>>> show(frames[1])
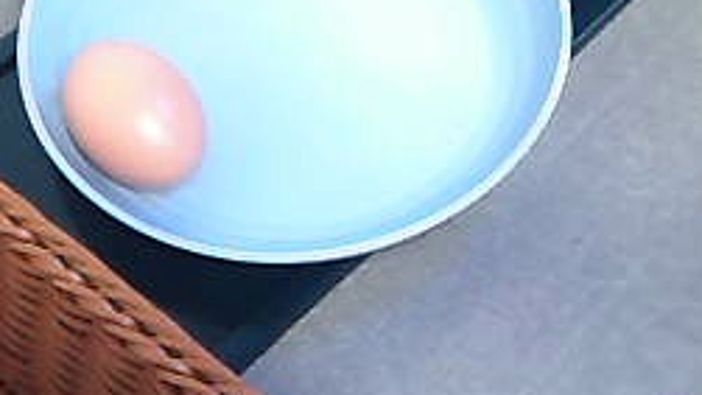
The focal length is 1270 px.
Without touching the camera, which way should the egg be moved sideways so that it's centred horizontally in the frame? Right
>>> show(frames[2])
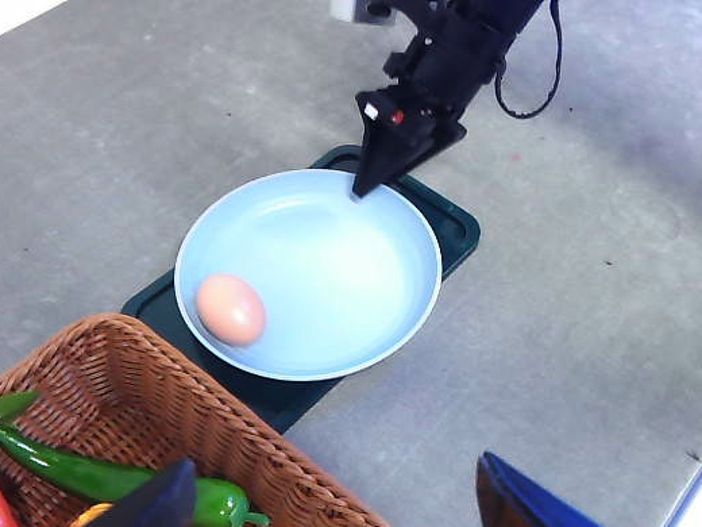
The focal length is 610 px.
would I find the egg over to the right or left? Left
